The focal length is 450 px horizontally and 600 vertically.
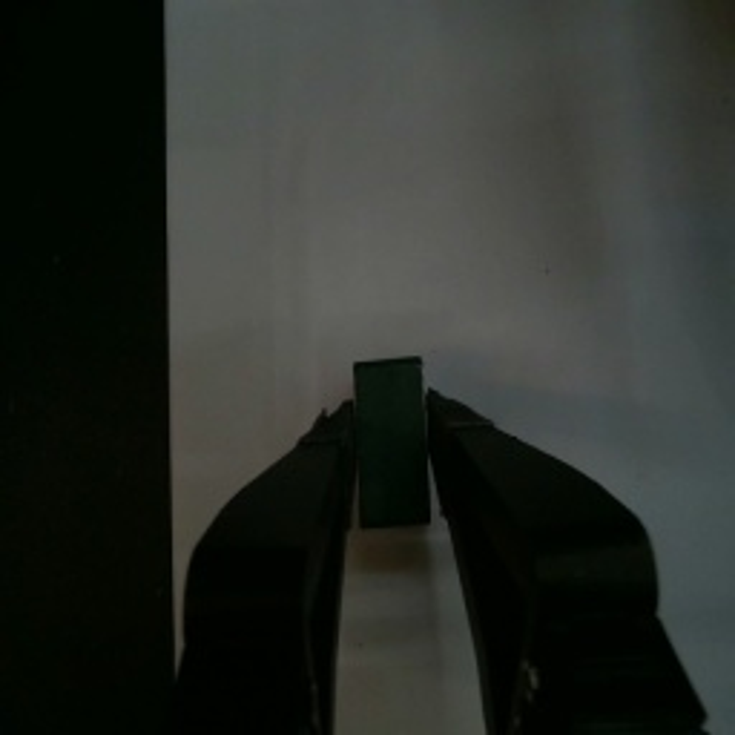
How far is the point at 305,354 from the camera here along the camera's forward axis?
0.167m

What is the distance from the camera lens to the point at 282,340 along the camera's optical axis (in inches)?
6.62

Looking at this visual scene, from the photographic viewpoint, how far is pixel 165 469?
0.168 metres

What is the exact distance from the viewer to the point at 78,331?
17.2 cm

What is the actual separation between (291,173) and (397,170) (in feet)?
0.133

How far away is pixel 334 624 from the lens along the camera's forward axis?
0.358 feet

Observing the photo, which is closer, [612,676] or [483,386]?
[612,676]

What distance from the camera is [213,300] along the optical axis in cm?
17.0

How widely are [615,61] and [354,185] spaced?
0.104 m

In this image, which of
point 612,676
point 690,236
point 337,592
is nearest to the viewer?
point 612,676

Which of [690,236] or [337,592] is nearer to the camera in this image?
[337,592]

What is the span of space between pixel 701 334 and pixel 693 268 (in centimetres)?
1.8

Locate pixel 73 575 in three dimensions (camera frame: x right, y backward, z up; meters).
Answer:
(-0.111, -0.167, -0.058)

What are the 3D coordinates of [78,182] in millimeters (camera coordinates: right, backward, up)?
(-115, -176, 55)

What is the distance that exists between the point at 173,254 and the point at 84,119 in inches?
2.24

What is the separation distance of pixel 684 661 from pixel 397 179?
0.163 meters

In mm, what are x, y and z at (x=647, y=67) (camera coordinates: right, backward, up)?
(104, -166, 84)

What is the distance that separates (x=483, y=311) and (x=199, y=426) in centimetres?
11.0

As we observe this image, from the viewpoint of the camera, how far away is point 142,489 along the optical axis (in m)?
0.167

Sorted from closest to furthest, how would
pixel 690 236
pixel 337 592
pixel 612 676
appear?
pixel 612 676 → pixel 337 592 → pixel 690 236

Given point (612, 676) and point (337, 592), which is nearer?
point (612, 676)

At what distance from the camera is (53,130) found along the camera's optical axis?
17.8 centimetres

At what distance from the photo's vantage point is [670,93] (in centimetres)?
16.5
